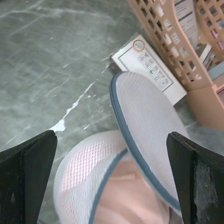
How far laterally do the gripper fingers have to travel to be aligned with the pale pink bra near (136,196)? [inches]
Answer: right 1.1in
